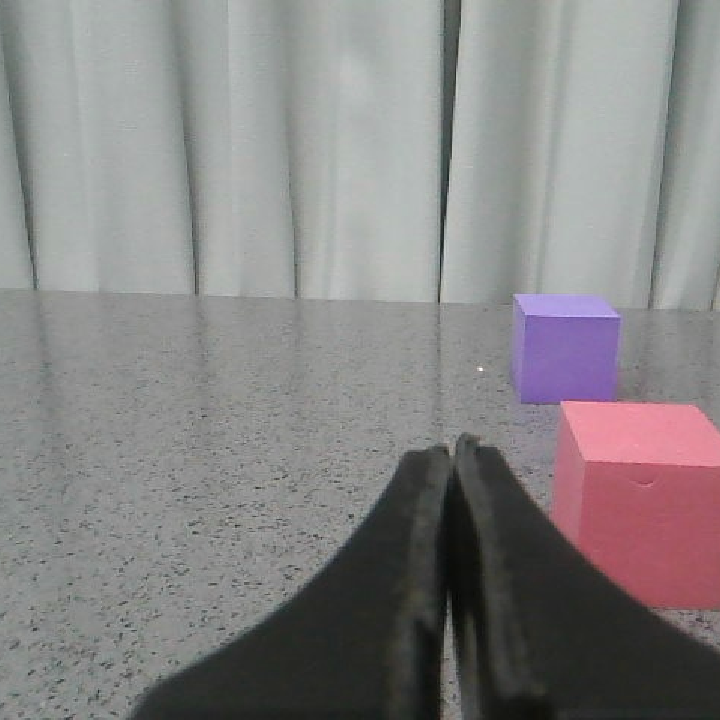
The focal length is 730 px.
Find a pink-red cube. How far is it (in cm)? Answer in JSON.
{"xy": [650, 500], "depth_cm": 26.7}
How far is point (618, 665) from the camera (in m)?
0.062
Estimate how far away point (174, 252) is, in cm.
71.7
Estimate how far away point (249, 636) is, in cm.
6.6
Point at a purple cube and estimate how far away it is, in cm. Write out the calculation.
Position in the image: (566, 345)
Opposite edges: (512, 348), (617, 348)
Span in pixels = 617 − 512 = 105 px
True span ≈ 6.8 cm
Depth = focal length × true span / span in pixels = 730 × 6.8 / 105 = 47.3 cm
